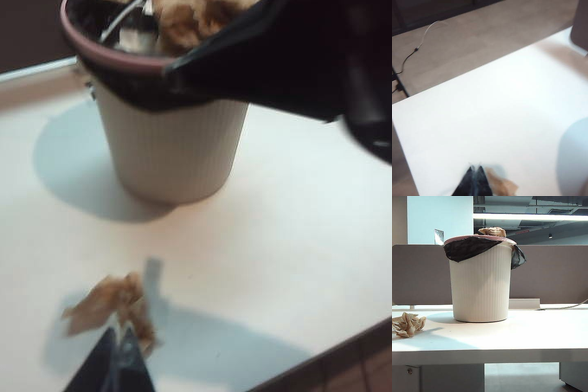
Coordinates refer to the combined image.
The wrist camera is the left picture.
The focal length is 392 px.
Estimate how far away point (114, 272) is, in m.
0.51
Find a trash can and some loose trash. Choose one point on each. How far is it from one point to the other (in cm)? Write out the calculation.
Trash can: at (168, 150), depth ≈ 47.9 cm
Loose trash: at (109, 301), depth ≈ 46.7 cm
Offset across the image ≈ 19.5 cm
Depth offset = 47.9 - 46.7 = 1.2 cm
Total distance = sqrt(offset across the image^2 + depth offset^2) = sqrt(19.5^2 + 1.2^2) = 19.5 cm
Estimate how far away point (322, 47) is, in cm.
16.9
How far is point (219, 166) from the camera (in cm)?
54.0
